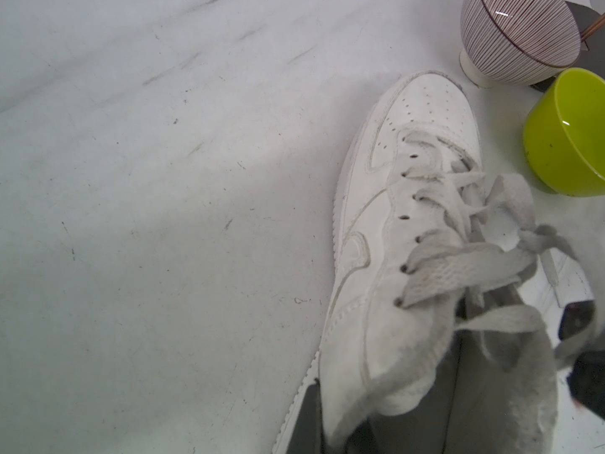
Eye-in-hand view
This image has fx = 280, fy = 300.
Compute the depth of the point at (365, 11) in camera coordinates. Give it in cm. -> 25.7
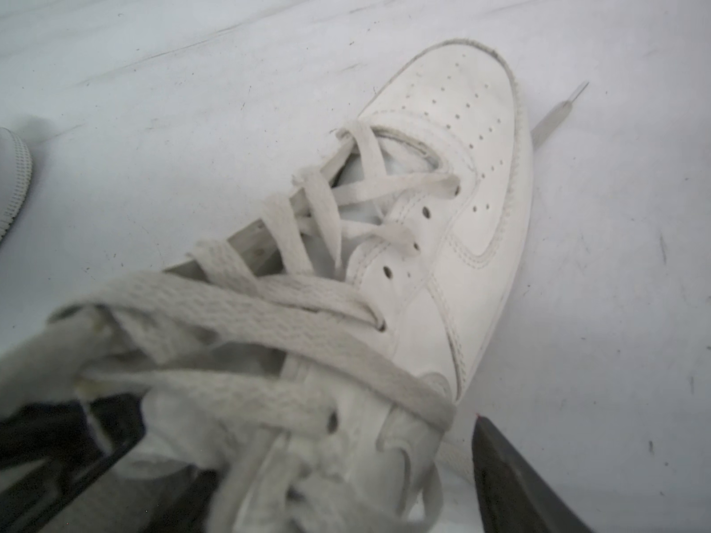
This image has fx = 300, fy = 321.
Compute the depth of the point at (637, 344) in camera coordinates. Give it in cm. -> 13.6
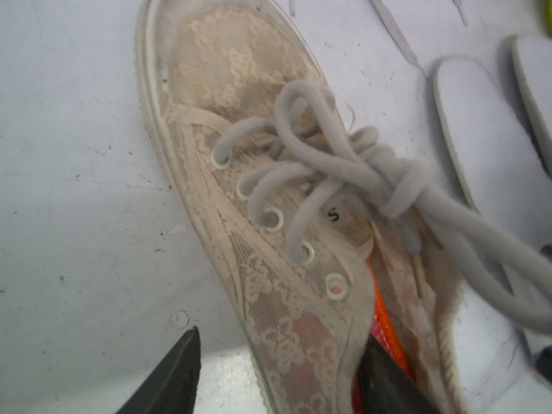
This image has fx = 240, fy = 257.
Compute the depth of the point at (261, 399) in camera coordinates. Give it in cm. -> 13.5
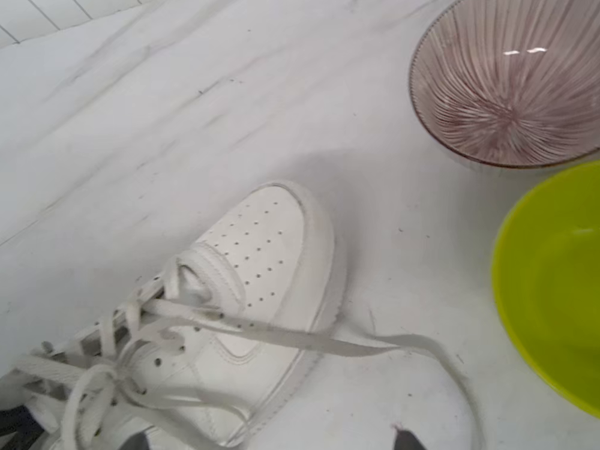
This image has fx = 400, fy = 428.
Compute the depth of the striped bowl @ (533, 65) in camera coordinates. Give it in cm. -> 26.3
